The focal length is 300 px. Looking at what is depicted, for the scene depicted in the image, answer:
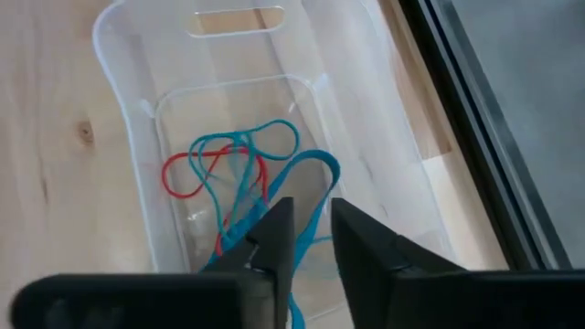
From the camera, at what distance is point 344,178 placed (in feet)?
0.739

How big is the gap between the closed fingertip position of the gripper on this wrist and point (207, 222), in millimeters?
108

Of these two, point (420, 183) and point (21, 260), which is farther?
point (420, 183)

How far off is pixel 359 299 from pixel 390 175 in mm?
171

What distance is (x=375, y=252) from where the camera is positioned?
0.067 meters

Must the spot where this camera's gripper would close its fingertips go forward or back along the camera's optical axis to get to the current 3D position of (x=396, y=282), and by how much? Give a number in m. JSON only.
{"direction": "back", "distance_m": 0.052}

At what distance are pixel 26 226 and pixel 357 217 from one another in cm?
19.4

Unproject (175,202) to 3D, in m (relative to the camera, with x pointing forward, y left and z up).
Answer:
(0.193, 0.075, -0.026)

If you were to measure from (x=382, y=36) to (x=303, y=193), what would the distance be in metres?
0.163

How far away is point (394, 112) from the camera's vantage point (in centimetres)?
25.0

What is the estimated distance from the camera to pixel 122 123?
0.197 metres

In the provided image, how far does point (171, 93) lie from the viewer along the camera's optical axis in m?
0.209

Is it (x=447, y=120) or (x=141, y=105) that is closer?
(x=141, y=105)

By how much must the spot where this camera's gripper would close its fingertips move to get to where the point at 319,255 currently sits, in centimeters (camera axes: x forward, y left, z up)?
(9.8, -1.0, -4.6)

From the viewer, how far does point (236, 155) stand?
8.17 inches

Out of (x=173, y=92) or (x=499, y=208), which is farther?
(x=499, y=208)

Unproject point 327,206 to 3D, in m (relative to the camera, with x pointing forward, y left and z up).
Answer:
(0.216, -0.027, -0.032)

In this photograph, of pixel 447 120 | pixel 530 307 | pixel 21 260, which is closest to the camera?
pixel 530 307

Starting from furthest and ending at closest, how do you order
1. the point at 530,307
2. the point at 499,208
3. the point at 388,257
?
the point at 499,208 → the point at 388,257 → the point at 530,307

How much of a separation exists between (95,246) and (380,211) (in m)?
0.193

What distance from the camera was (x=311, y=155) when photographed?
0.215 meters

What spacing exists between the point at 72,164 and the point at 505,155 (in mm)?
319

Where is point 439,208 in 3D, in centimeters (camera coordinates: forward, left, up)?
(24.0, -12.0, -3.7)

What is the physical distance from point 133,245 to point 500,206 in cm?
27.3

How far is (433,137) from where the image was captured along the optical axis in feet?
0.832

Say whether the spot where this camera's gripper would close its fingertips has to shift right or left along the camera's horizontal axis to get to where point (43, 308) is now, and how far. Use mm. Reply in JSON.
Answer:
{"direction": "left", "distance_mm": 39}

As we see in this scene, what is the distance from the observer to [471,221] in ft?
0.799
